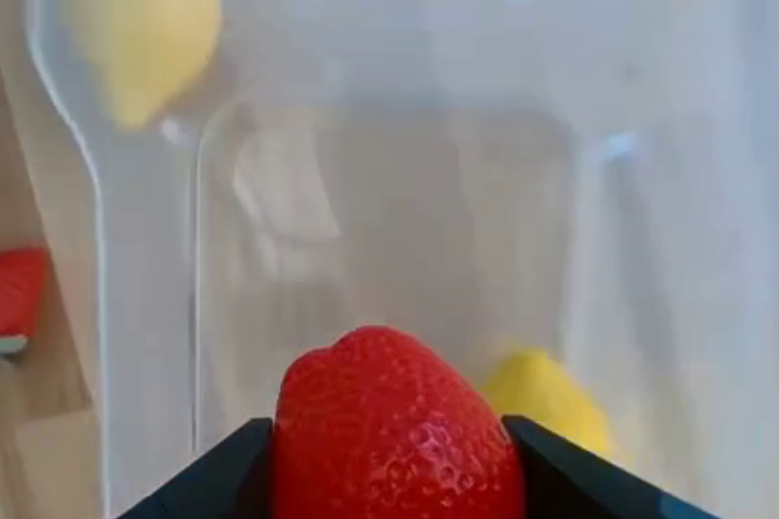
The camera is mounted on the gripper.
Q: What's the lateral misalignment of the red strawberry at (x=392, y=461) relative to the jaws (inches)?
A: Left by 0.1 inches
